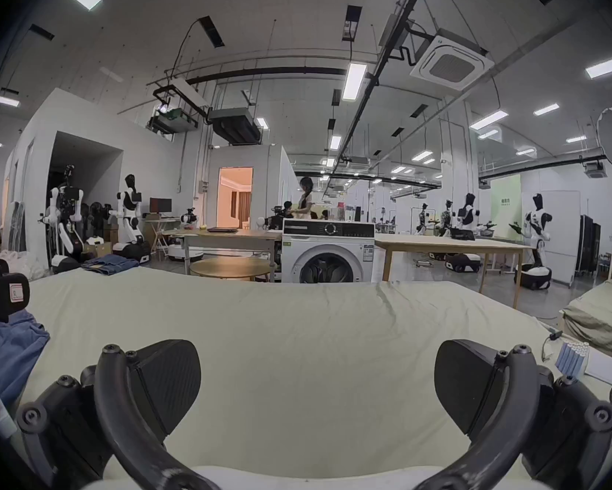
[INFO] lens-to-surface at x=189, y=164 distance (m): 5.33
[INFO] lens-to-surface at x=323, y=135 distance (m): 8.01
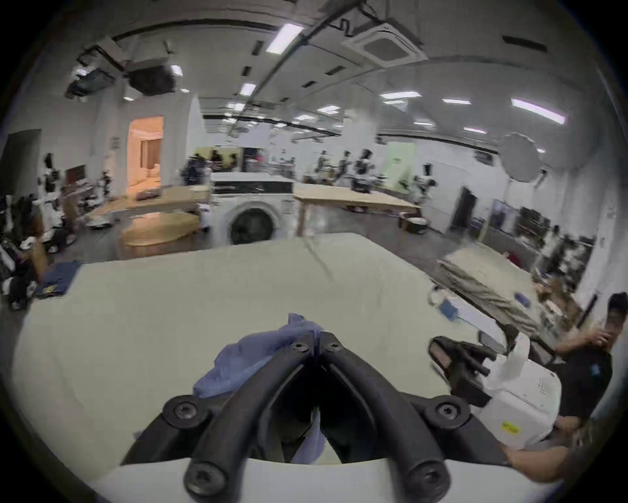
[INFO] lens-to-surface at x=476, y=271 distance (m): 1.28
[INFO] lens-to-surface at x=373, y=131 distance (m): 5.79
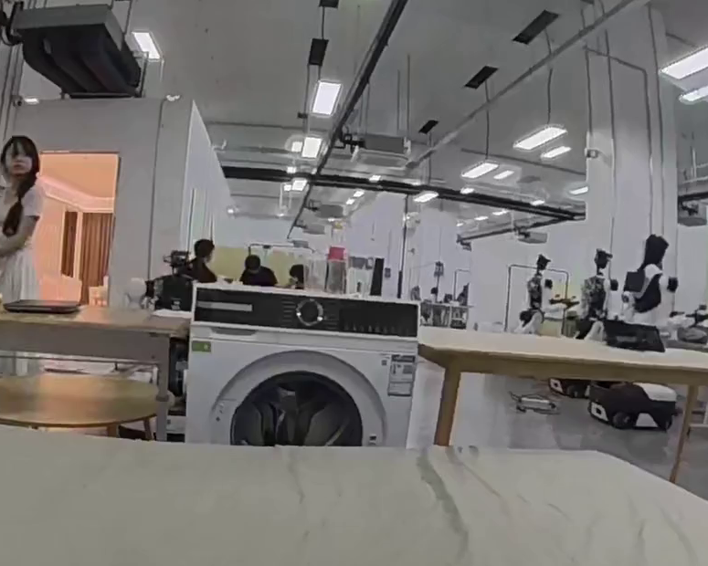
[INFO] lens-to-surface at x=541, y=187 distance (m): 8.55
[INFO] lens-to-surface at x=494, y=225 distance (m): 8.28
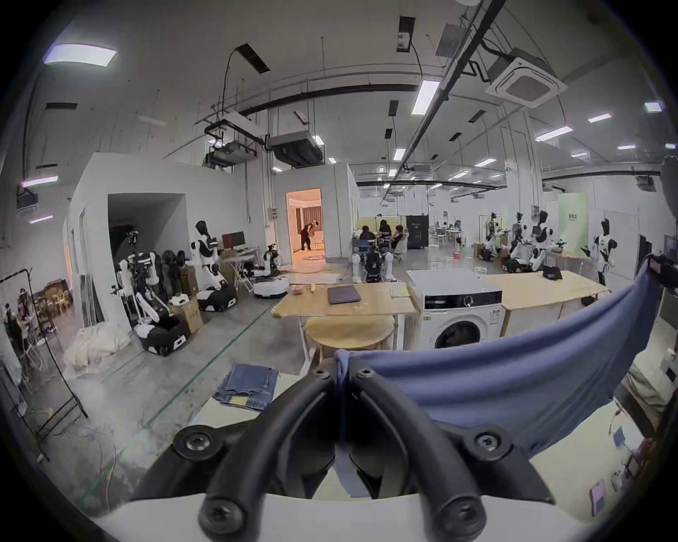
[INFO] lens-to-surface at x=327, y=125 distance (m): 6.29
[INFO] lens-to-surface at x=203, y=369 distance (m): 1.61
